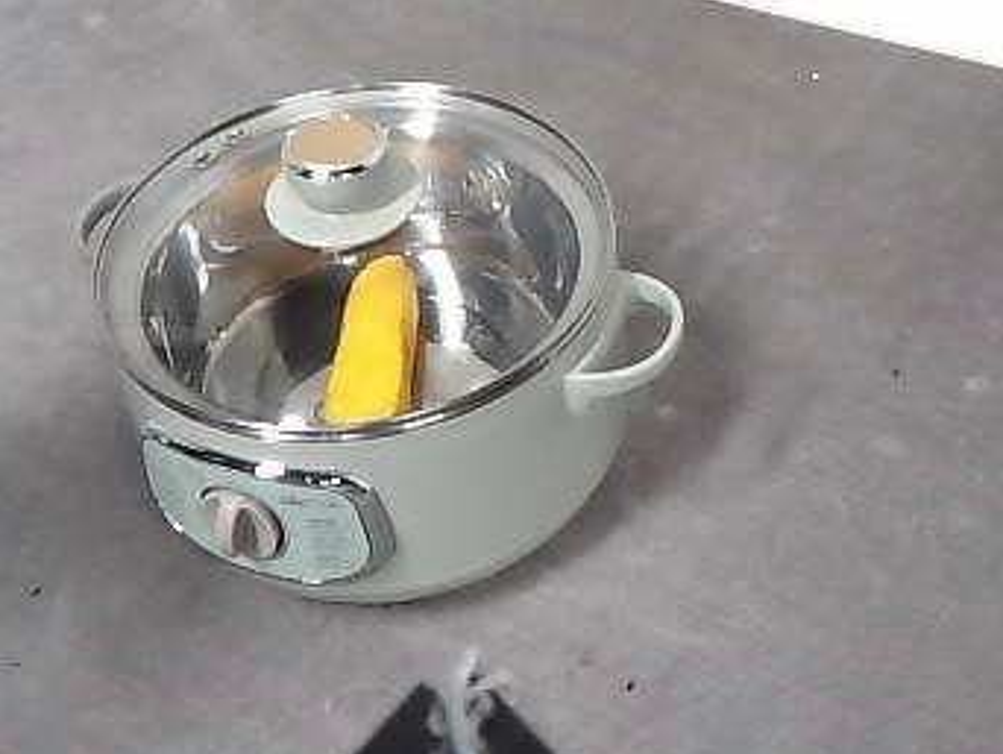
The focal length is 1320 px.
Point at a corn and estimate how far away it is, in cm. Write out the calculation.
Location: (376, 341)
Opposite edges: (338, 337), (420, 346)
Apparent size = √((420 − 338)² + (346 − 337)²) = 82 px
Real size ≈ 4.0 cm
Distance from the camera = focal length × real size ÷ apparent size = 1320 × 4.0 ÷ 82 = 64.4 cm
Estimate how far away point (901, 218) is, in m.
0.766
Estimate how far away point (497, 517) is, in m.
0.582
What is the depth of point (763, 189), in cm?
79.6
